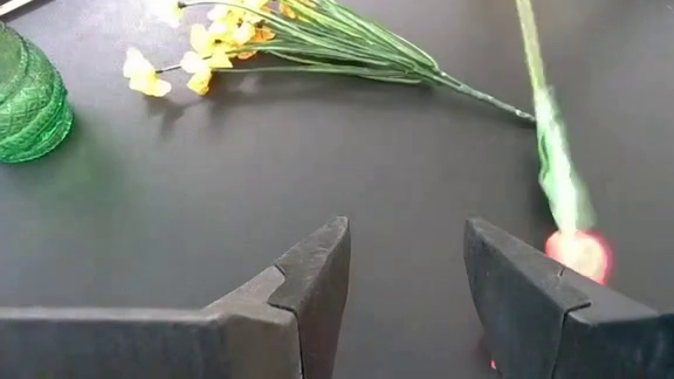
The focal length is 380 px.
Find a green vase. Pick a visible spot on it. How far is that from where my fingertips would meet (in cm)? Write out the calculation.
Where the fingertips would meet: at (412, 238), depth ≈ 11.0 cm
Green vase: at (35, 109), depth ≈ 22.2 cm
Forward = object depth − fingertip depth = 22.2 − 11.0 = 11.2 cm
Right of the fingertips ≈ -21.3 cm
Down from the fingertips ≈ -5.6 cm
Straight-line distance = √(forward² + right² + down²) = √(11.2² + (-21.3)² + (-5.6)²) = 24.7 cm
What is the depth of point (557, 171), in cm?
27.3
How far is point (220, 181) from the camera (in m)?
0.25
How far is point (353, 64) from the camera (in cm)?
28.9
